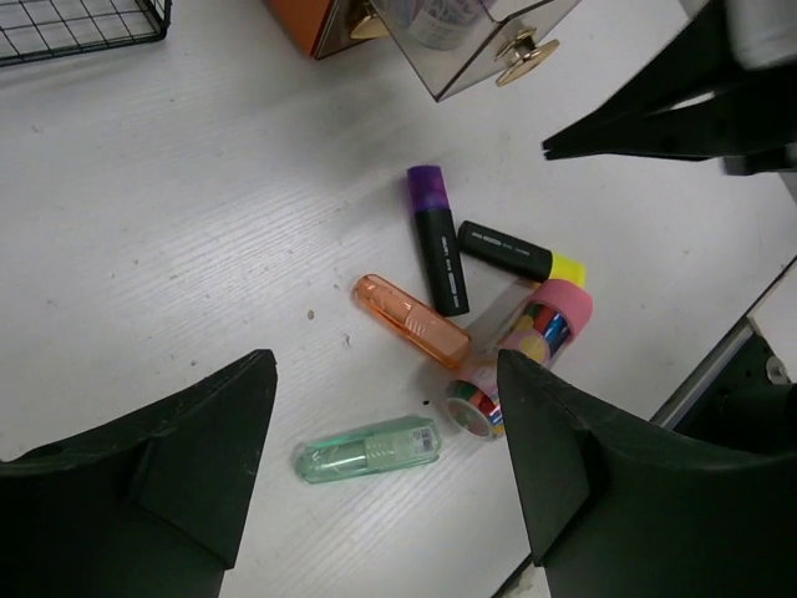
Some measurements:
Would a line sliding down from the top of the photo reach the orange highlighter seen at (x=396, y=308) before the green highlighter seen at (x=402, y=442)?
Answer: Yes
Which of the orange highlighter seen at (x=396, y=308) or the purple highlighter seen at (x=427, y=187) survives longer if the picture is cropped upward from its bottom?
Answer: The purple highlighter
